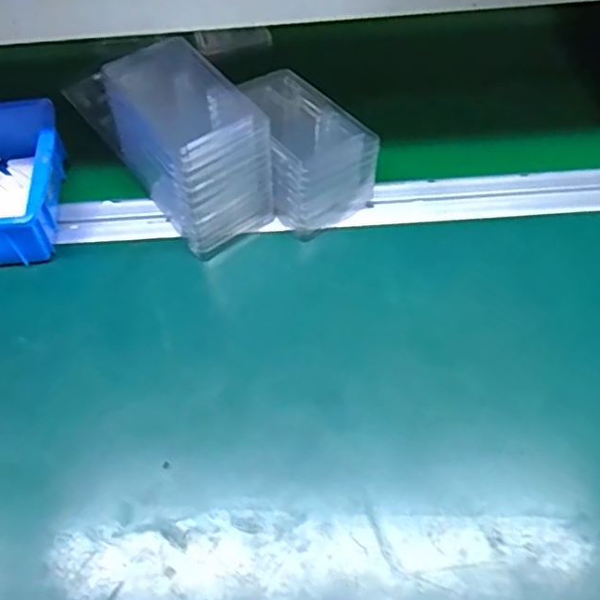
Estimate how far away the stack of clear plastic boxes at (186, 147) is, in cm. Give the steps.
Endpoints: (133, 52), (261, 226)
True span ≈ 17.6 cm
Span in pixels = √((261 − 133)² + (226 − 52)²) = 216 px
Focal length ≈ 640 px
Distance from the camera = focal length × true span / span in pixels = 640 × 17.6 / 216 = 52.1 cm
